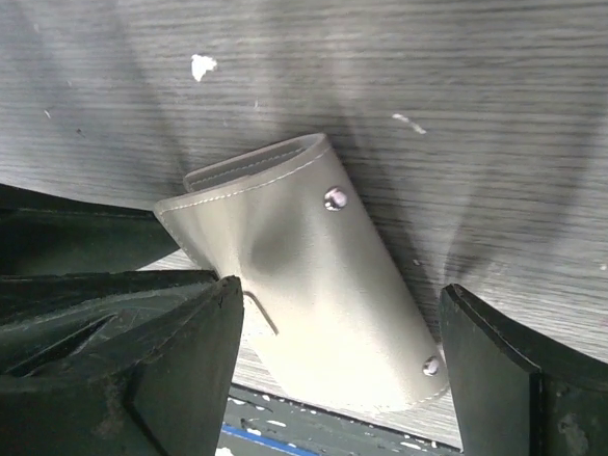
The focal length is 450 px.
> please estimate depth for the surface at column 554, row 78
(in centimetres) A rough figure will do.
About 10 cm from the camera.
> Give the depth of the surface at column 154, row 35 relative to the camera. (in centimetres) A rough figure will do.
It's about 14 cm away.
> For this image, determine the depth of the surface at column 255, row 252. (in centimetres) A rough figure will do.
I'd estimate 15 cm.
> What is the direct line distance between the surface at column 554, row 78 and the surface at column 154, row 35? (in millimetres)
Around 112 mm.
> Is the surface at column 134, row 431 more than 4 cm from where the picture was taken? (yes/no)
Yes.
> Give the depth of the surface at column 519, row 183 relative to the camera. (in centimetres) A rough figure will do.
About 12 cm from the camera.
